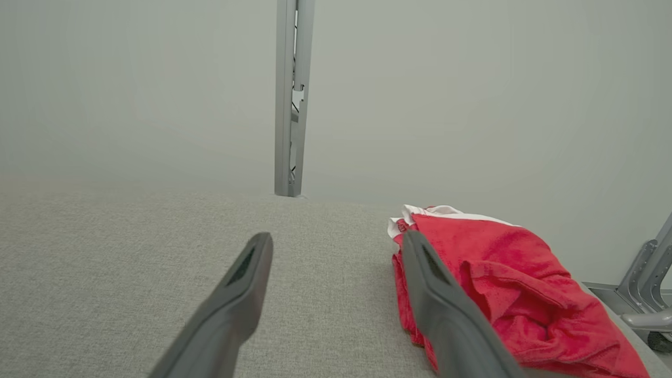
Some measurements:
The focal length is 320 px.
true distance pixel (x=596, y=133) to the small caster located at (x=667, y=342): 0.61 m
the small caster located at (x=667, y=342) observed depth: 0.81 m
distant one of the cloth located at (x=503, y=291), pixel (x=80, y=113): pixel (x=80, y=113)
pixel (x=209, y=359) distance to camera: 0.06 m
depth of pixel (x=478, y=183): 0.82 m
pixel (x=468, y=249) distance to camera: 0.26 m
